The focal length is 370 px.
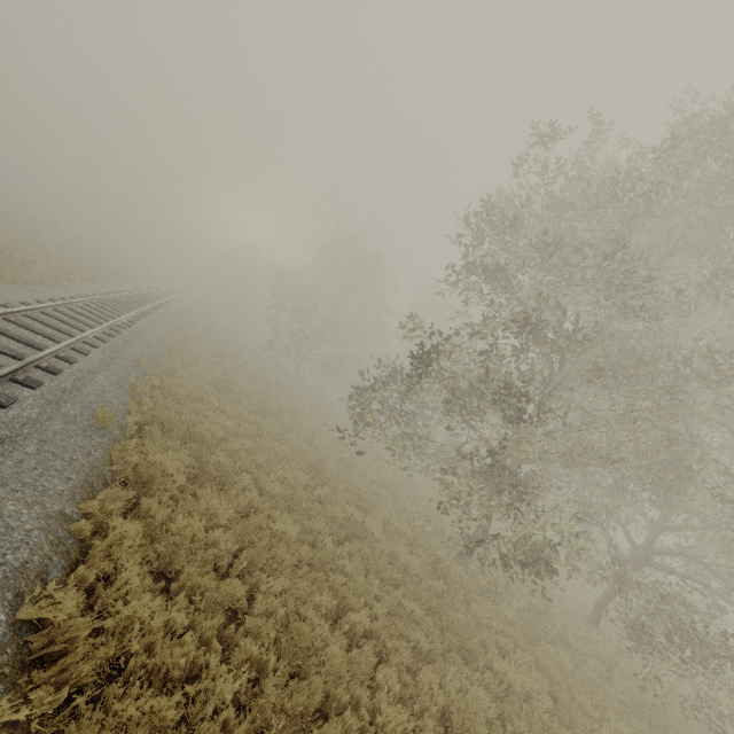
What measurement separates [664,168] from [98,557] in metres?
18.7

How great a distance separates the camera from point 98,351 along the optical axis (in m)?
11.4

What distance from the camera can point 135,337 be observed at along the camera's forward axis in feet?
53.3

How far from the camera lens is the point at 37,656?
3.57m

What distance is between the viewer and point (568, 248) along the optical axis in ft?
38.3

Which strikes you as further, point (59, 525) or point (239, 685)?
point (59, 525)

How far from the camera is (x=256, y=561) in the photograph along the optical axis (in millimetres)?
6742

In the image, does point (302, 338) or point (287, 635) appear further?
point (302, 338)

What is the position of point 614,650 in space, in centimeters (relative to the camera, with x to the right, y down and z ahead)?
(834, 958, 1238)

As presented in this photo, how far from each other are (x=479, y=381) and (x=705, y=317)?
1273cm

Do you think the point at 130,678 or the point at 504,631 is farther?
the point at 504,631

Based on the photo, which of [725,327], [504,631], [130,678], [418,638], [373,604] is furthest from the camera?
[725,327]

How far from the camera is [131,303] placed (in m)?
23.2

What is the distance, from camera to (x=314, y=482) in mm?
12875

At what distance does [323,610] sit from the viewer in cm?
657

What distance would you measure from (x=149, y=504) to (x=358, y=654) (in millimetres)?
4197

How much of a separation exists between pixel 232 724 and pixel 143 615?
1.54 metres

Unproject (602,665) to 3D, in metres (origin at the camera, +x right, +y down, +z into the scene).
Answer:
(6.96, 8.82, 10.84)

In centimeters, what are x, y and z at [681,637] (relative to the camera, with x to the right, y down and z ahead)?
(860, 738, 1002)

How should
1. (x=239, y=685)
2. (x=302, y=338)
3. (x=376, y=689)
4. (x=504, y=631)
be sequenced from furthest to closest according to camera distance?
(x=302, y=338), (x=504, y=631), (x=376, y=689), (x=239, y=685)
